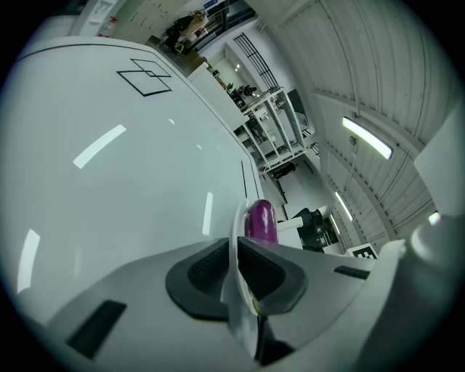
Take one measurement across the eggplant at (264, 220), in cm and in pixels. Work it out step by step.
Physical size ~ 4.3 cm
Endpoints: (247, 217), (276, 222)
Size in the image = sqrt((276 - 247)**2 + (222 - 217)**2) = 29 px
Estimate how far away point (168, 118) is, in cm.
13.1
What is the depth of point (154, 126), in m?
0.106
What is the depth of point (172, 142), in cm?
12.5
